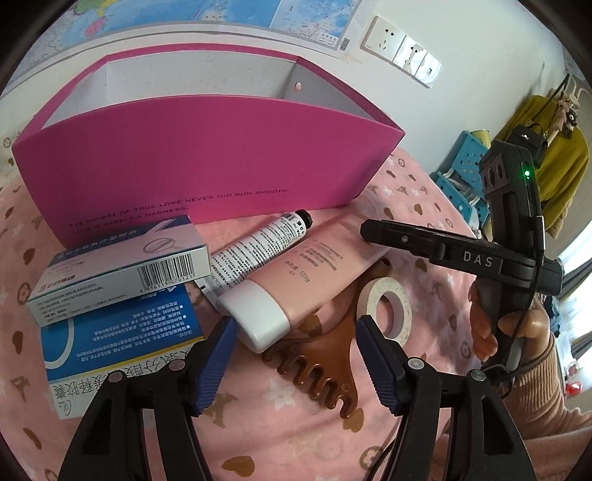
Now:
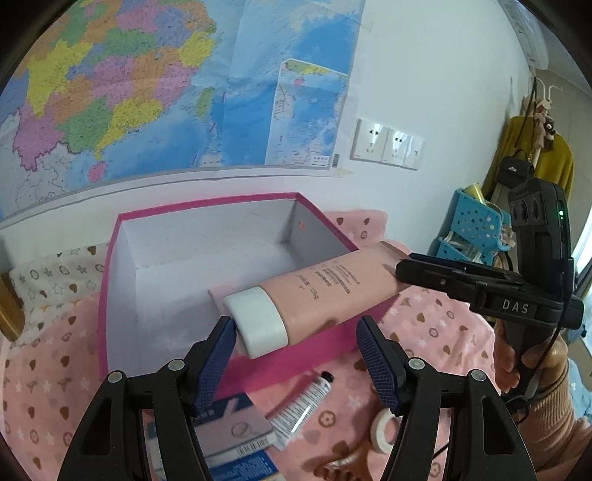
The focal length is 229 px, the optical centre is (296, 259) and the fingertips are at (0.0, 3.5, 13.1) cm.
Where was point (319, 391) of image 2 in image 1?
[288, 227]
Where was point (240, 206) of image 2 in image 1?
[236, 56]
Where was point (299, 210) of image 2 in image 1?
[298, 71]
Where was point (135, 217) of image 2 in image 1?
[121, 57]
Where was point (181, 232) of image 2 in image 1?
[166, 75]
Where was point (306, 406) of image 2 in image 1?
[266, 244]
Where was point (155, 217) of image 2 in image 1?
[142, 57]
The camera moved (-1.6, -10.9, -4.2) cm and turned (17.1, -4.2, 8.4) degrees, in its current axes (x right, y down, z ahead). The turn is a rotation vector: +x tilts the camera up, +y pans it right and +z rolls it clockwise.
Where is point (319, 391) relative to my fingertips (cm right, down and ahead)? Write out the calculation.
Match in image 1: (288, 227)
Lens distortion: too large to triangulate
Depth by eye ≈ 20.7 cm
Right of the camera ≈ 2.3 cm
Down from the camera ≈ 13.6 cm
From the fingertips = (right, down, depth) - fingertips = (2.3, 13.6, 20.7) - (0.0, 3.5, 13.1) = (2.3, 10.1, 7.6) cm
Would closing now pinch that exact spot? no
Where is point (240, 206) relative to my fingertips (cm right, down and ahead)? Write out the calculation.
Match in image 1: (236, 56)
Lens distortion: too large to triangulate
Depth by eye ≈ 32.8 cm
Right of the camera ≈ -8.4 cm
Down from the camera ≈ -7.9 cm
From the fingertips = (right, down, depth) - fingertips = (-8.4, -7.9, 32.8) - (0.0, 3.5, 13.1) = (-8.4, -11.4, 19.7) cm
Would closing now pinch that exact spot? no
